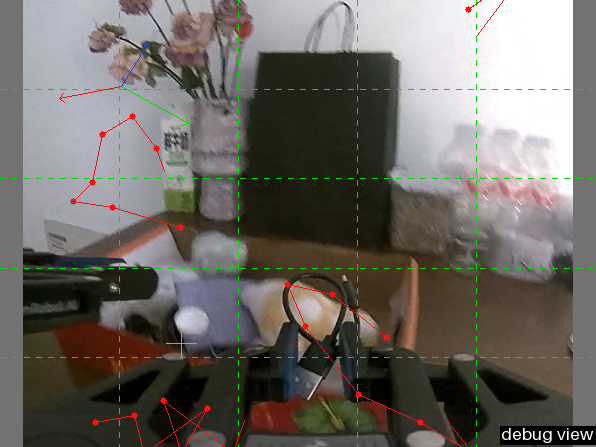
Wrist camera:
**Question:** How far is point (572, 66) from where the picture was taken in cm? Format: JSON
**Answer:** {"answer_cm": 49.8}

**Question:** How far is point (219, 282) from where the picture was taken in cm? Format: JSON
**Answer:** {"answer_cm": 38.7}

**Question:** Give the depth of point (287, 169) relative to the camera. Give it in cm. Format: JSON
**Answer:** {"answer_cm": 65.4}

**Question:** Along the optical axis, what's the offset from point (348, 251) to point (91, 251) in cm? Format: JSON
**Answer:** {"answer_cm": 15.4}

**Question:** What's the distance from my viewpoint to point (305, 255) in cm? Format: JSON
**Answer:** {"answer_cm": 44.8}

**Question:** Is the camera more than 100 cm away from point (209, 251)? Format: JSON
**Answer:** {"answer": false}

